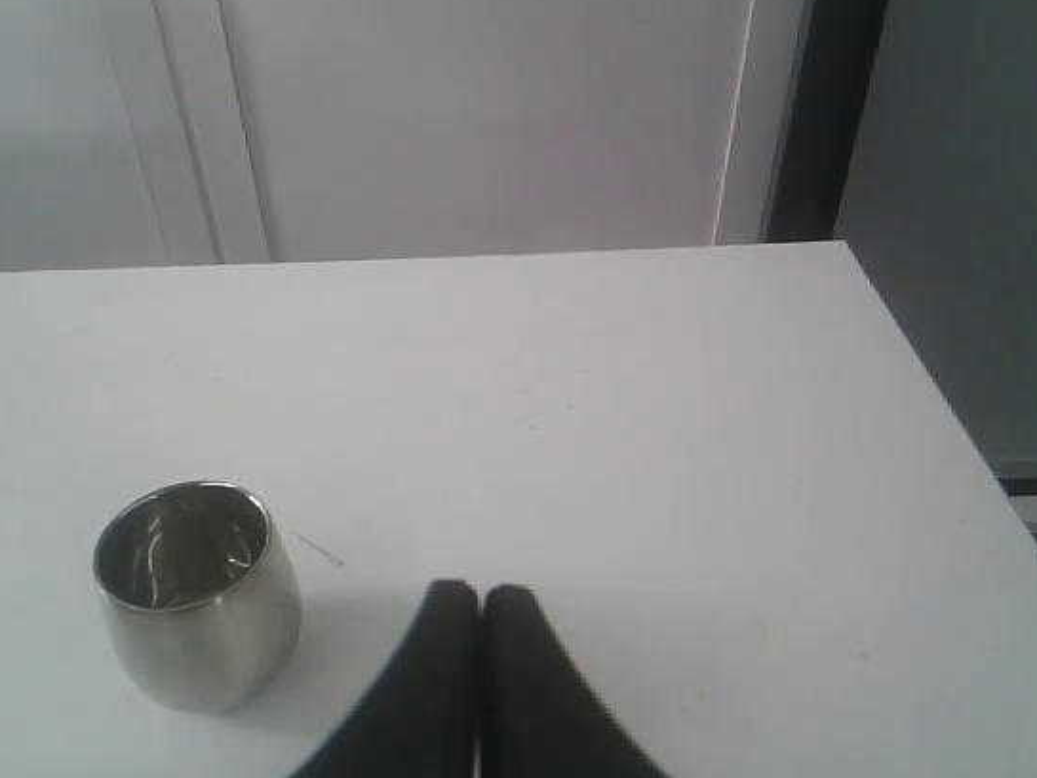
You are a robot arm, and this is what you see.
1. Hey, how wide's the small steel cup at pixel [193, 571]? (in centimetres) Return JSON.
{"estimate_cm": 7.2}
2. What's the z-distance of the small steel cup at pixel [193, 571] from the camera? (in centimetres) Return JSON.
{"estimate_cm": 40.9}
